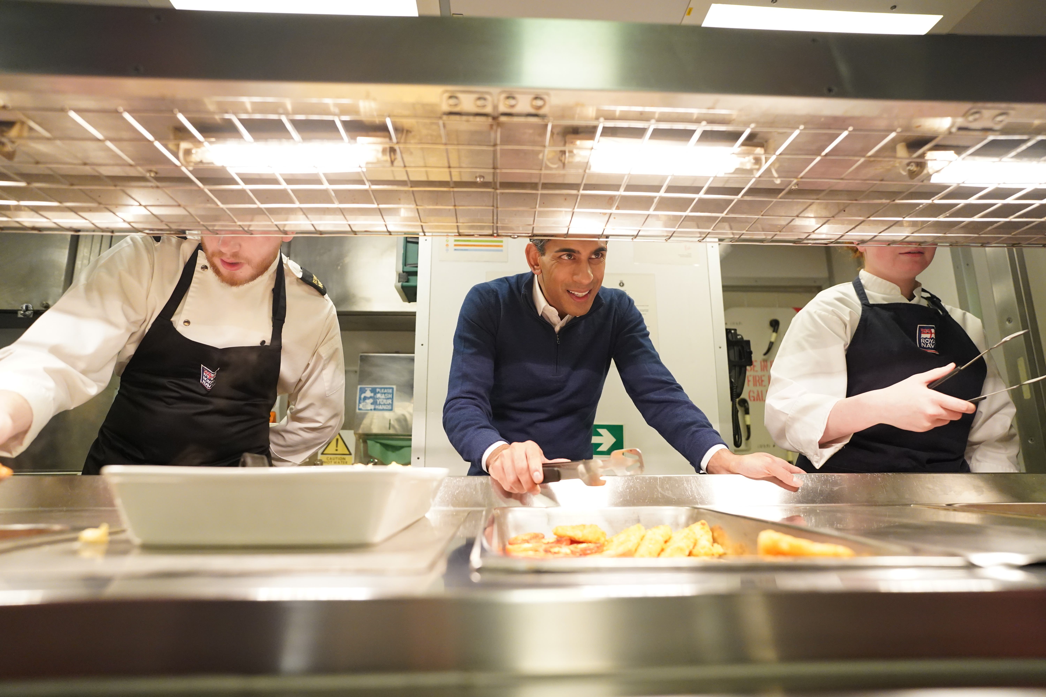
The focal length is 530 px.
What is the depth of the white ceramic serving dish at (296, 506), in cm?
54.0
